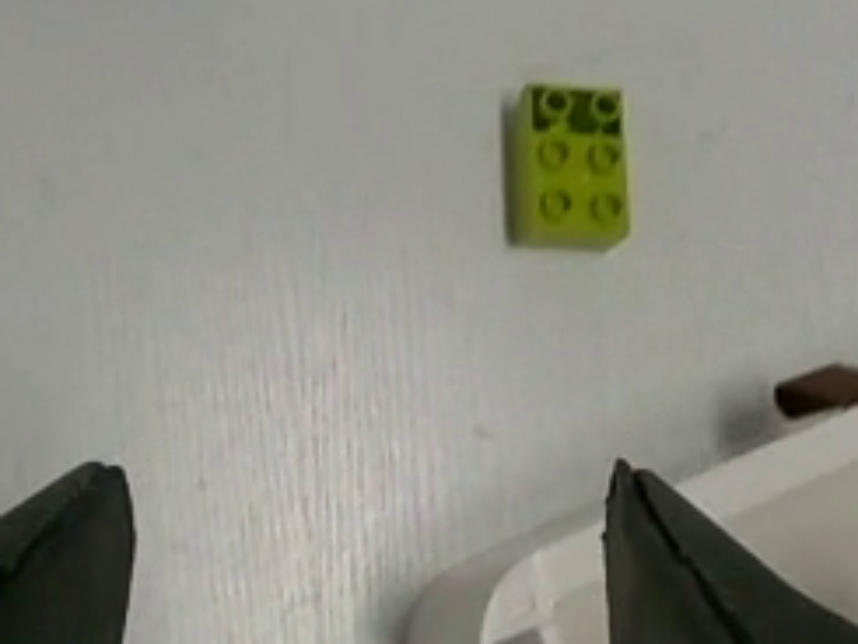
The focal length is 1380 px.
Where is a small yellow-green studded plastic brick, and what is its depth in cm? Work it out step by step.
Pixel: (569, 134)
Endpoints: (569, 89), (569, 246)
Size in pixels = 246 - 89 = 157 px
Physical size ≈ 4.9 cm
Distance from the camera = focal length × physical size / size in pixels = 1380 × 4.9 / 157 = 43.1 cm
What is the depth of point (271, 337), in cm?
40.5
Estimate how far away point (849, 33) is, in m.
0.479
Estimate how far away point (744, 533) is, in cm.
42.7
